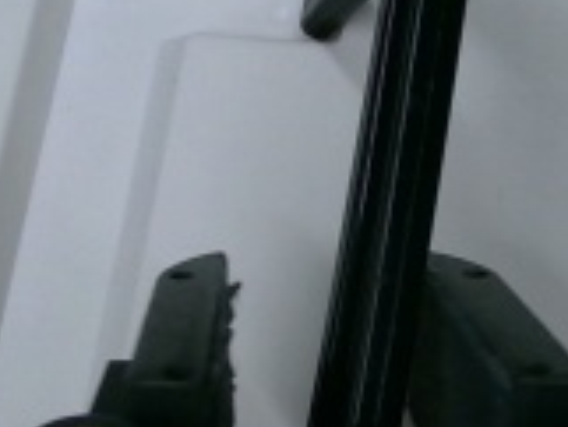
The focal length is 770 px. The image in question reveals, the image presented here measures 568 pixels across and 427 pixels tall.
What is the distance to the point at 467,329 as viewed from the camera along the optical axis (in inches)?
3.19

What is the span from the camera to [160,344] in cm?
7.9

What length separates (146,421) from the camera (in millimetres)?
71

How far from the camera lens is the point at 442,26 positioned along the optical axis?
8.2cm

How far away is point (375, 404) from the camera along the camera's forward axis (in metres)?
0.08

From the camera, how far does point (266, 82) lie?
0.16 metres

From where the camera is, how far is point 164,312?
3.38 inches

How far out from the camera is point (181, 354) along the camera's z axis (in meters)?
0.08
